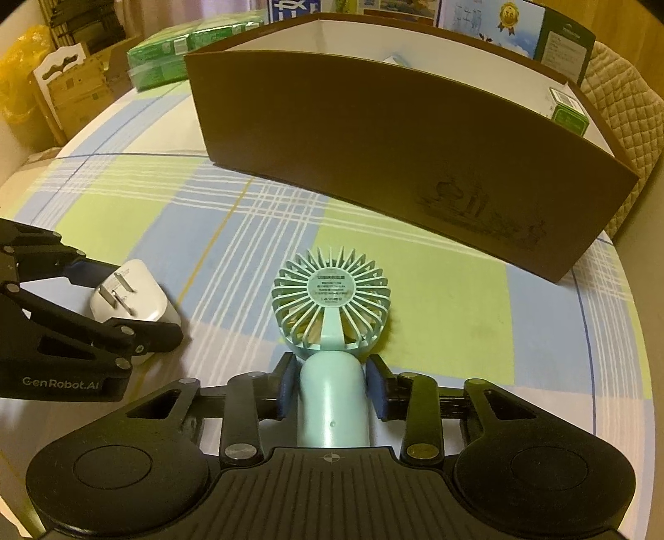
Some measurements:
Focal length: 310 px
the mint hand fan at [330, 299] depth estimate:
14.0 centimetres
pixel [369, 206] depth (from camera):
23.8 centimetres
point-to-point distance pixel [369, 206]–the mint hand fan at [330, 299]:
12.4 centimetres
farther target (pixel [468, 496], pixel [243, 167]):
pixel [243, 167]
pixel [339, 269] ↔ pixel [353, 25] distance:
36.8 centimetres
